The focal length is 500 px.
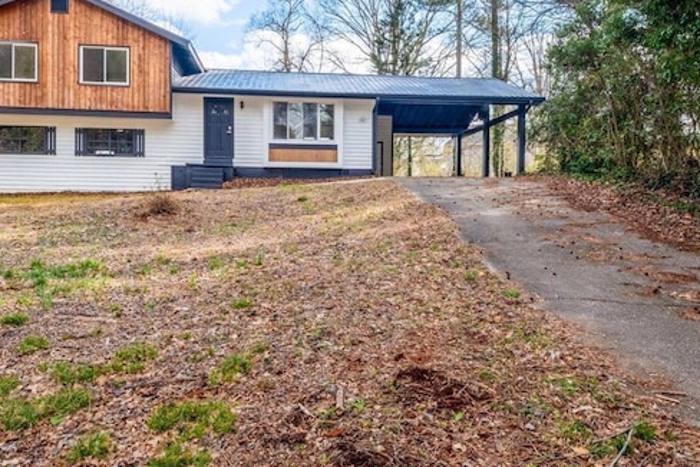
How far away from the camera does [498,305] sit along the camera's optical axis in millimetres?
4473

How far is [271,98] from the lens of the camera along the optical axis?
609 inches

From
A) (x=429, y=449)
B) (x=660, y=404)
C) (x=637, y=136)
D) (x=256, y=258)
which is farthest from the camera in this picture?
(x=637, y=136)

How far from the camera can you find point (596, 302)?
4.71m

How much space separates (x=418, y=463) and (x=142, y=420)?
1539 millimetres

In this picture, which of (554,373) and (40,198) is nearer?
(554,373)

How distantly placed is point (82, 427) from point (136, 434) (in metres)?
0.35

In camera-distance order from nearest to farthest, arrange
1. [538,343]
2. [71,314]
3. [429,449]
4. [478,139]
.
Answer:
[429,449] < [538,343] < [71,314] < [478,139]

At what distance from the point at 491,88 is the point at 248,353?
16.0 m

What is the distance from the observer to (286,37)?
2572 cm

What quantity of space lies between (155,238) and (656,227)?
791 cm

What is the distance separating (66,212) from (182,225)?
313 centimetres

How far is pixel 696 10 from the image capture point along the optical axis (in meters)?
7.32

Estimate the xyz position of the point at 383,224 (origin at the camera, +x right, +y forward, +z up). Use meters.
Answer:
(0.53, 7.96, 0.15)

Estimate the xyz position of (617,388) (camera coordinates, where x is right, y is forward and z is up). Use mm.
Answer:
(1567, 3036, -913)

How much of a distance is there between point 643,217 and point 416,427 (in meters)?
7.79

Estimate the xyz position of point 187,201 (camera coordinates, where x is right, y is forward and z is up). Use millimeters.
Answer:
(-3586, 10772, 712)

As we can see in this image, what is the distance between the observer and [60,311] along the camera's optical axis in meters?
4.42

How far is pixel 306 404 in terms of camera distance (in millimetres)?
2842

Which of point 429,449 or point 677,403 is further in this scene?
point 677,403

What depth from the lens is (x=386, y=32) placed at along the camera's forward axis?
925 inches

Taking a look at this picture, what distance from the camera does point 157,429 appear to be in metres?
2.67

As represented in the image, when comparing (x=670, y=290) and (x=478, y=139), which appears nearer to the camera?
(x=670, y=290)
